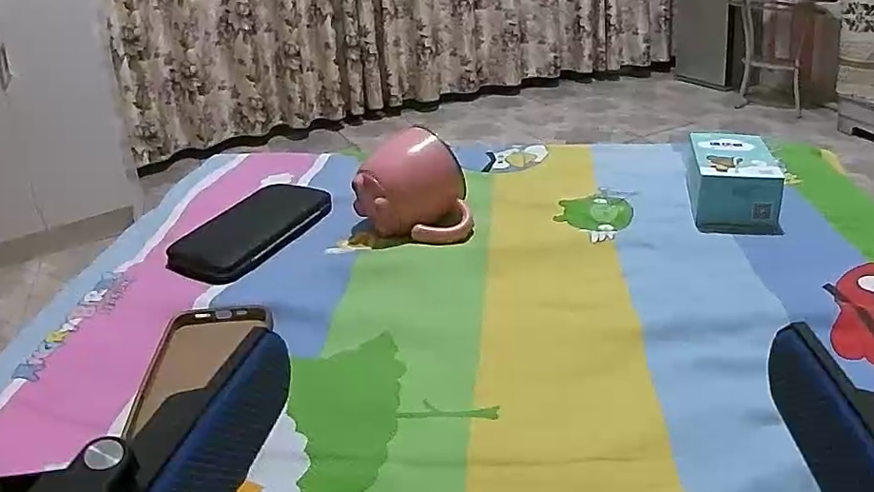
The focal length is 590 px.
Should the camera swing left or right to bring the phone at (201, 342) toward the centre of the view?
Left
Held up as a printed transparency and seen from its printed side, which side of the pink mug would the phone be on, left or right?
Left
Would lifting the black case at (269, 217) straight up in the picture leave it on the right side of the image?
No
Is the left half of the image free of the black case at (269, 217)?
No
